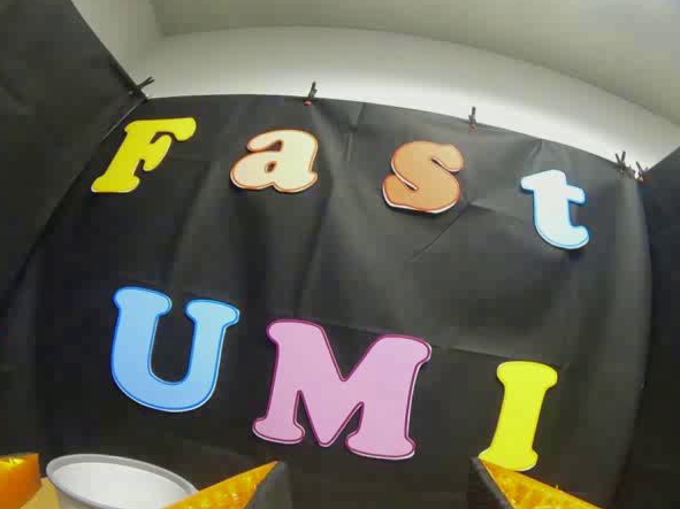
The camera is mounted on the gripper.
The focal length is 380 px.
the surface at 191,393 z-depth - 64.2 cm
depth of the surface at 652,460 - 48.9 cm
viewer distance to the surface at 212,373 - 66.0 cm
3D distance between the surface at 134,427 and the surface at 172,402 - 12.1 cm
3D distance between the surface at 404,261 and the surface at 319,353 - 28.4 cm
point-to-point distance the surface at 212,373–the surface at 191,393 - 6.5 cm
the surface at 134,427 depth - 60.3 cm
